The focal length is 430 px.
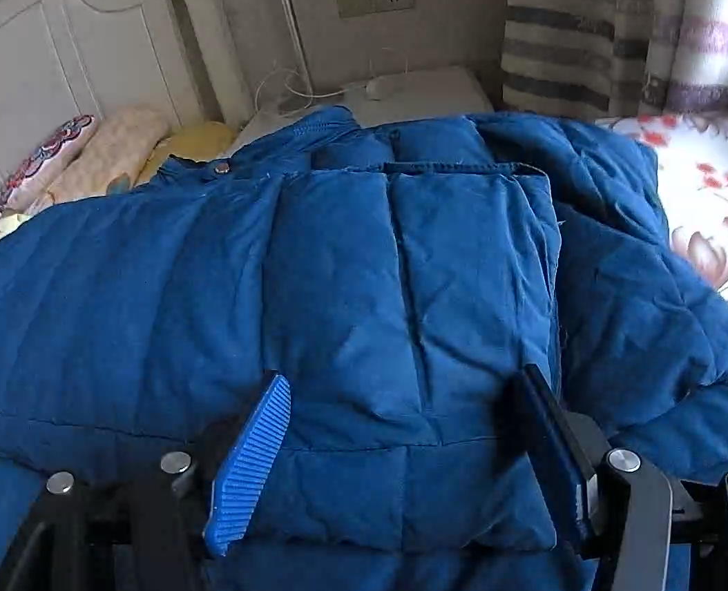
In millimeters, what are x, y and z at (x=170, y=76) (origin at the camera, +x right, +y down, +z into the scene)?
(-477, -507, 849)

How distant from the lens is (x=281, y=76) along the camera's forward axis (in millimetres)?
875

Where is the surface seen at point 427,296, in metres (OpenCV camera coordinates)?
(0.018, 0.000, 0.122)

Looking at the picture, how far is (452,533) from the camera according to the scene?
0.10 metres

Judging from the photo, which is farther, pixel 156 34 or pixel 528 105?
pixel 156 34

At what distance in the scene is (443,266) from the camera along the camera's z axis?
4.95 inches

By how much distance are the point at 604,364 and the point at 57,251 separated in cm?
26.9

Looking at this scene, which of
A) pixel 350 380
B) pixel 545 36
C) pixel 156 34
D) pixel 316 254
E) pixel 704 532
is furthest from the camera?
pixel 156 34

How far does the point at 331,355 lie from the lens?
0.12 metres

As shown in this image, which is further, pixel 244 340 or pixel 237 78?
pixel 237 78

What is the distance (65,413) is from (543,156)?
0.766ft

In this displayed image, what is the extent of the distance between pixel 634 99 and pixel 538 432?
1.671 feet

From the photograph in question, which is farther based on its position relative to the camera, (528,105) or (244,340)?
(528,105)

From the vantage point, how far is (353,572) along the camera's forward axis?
3.97 inches

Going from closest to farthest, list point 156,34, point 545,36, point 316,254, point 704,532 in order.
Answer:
point 704,532 < point 316,254 < point 545,36 < point 156,34

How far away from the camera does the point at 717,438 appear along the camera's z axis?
3.49 inches

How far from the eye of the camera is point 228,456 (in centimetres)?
8.0

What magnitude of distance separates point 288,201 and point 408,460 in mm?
105

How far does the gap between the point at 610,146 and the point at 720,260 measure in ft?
0.29

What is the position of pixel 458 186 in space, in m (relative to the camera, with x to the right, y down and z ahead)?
(0.033, -0.038, 0.145)

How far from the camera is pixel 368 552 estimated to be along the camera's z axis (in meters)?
0.10

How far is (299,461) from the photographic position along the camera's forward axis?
0.11 m

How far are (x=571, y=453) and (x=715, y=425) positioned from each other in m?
0.06
